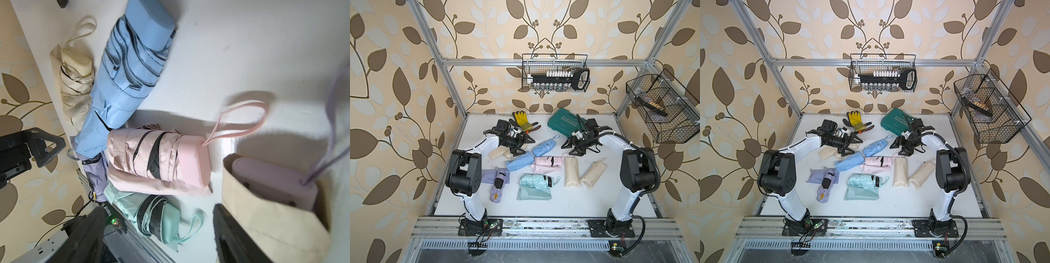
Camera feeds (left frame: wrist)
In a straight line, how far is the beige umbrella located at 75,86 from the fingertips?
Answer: 25.9 cm.
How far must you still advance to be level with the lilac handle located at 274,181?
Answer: 2.1 cm.
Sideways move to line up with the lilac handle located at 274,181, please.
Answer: 8.3 cm to the right.
